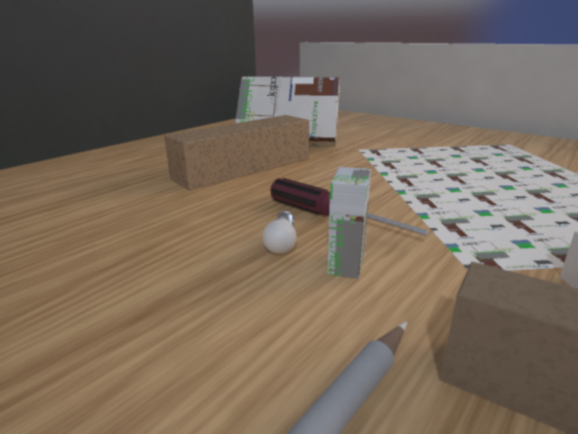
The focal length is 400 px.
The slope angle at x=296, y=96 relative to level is 51 degrees.
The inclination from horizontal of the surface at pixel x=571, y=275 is 90 degrees.
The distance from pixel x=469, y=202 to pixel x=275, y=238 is 20.0 centimetres.
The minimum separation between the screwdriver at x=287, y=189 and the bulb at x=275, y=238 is 3.2 centimetres.
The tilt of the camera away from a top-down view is 65 degrees.
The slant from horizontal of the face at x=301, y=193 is 53 degrees.
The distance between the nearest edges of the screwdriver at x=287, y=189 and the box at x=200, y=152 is 7.2 centimetres.
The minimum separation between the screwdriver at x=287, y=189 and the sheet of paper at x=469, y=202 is 1.7 centimetres.
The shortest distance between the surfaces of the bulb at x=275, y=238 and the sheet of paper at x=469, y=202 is 10.9 centimetres.
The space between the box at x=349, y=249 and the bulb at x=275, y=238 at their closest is 2.7 centimetres.
